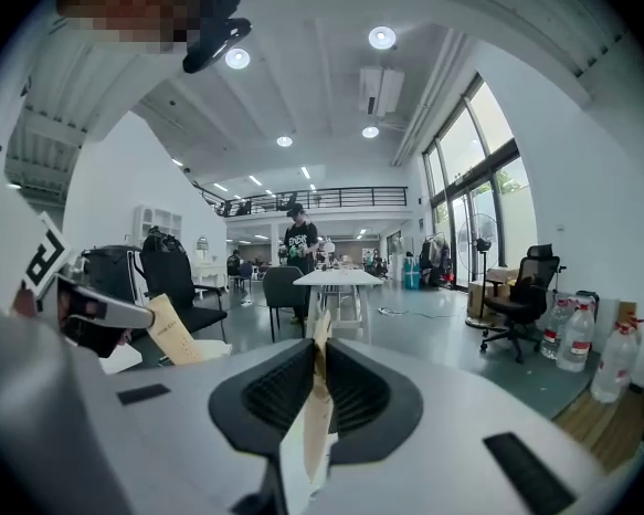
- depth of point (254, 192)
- 7.45 meters
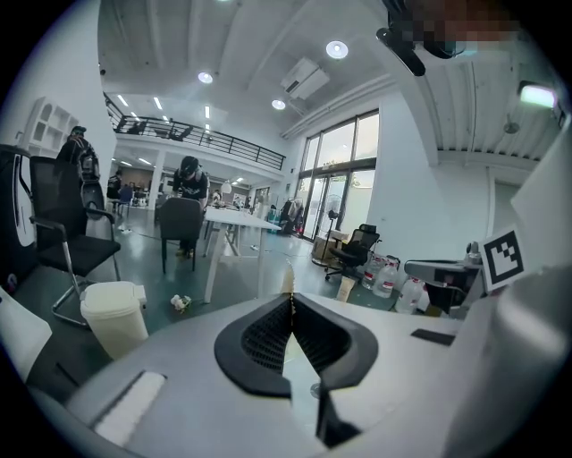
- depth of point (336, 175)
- 3.88 meters
